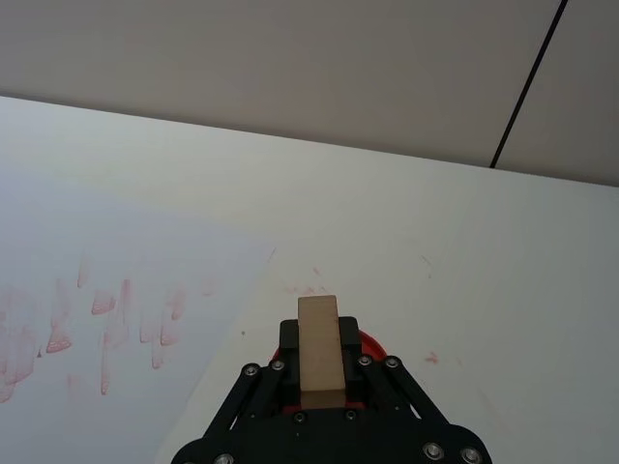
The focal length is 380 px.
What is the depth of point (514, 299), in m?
0.268
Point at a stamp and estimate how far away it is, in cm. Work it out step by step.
Location: (318, 351)
Edge pixels: (299, 352), (341, 351)
Span in the image = √((341 − 299)² + (352 − 351)²) = 42 px
Real span ≈ 1.6 cm
Distance = focal length × real span / span in the image = 380 × 1.6 / 42 = 14.5 cm
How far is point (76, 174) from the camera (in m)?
0.315
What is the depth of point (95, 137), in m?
0.352
